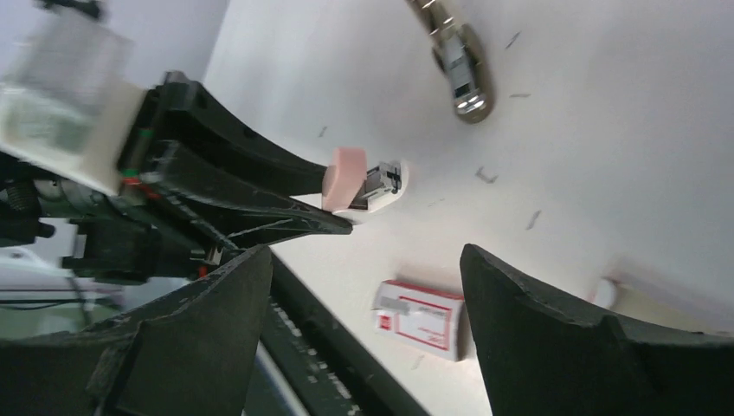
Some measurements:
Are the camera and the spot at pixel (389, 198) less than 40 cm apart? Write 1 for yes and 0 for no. 1
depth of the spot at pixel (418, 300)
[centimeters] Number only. 24.5
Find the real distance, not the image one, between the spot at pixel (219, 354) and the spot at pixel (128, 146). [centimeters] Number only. 13.5
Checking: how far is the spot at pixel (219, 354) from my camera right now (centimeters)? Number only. 9.6
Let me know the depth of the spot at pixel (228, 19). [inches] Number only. 24.3
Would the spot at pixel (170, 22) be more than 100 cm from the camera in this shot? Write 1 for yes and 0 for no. 0
